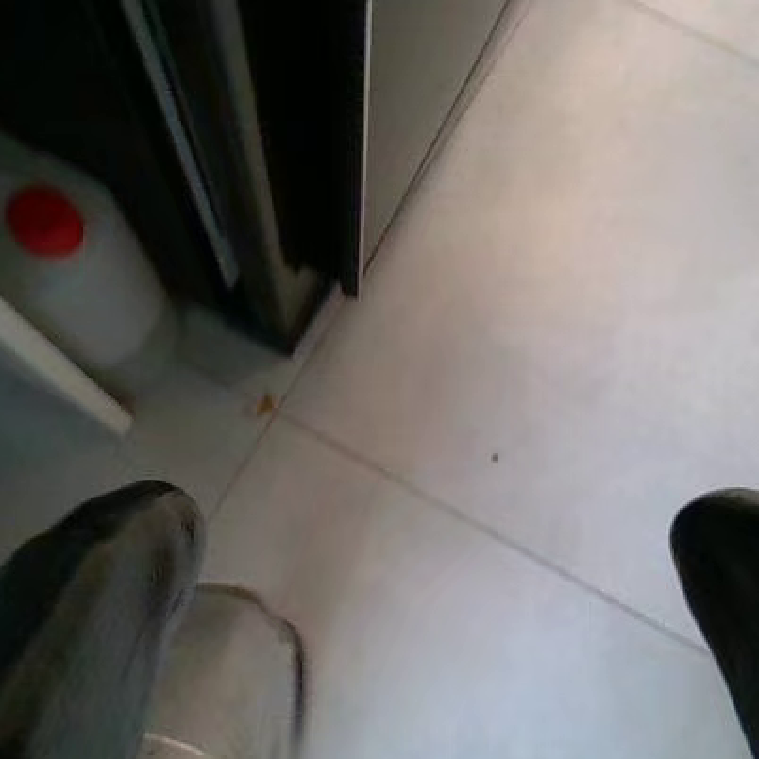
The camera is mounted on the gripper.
Q1. Ignore everything else; how wide is the red cap?
A1. 4.5 cm

Q2. Depth to the red cap, please.
A2. 45.8 cm

